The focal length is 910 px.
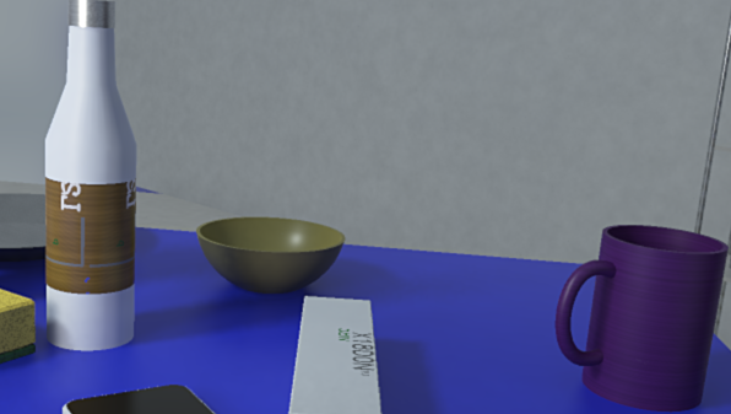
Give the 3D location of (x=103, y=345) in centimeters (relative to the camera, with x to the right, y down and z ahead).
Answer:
(-17.9, 9.5, 61.3)

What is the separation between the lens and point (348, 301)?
641 millimetres

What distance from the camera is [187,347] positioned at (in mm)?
631

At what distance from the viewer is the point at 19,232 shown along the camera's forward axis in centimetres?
88.7

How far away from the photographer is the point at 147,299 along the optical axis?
0.728 meters

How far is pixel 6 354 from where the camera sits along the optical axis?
577mm

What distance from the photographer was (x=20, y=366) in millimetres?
573

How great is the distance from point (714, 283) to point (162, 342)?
370 millimetres

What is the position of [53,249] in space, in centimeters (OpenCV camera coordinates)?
(-20.9, 2.9, 60.1)

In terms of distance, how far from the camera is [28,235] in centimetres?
88.1

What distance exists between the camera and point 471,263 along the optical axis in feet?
3.021

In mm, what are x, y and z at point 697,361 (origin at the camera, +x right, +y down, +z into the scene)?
(211, 99, 587)

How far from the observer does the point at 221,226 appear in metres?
0.821

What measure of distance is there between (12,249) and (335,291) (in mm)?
277
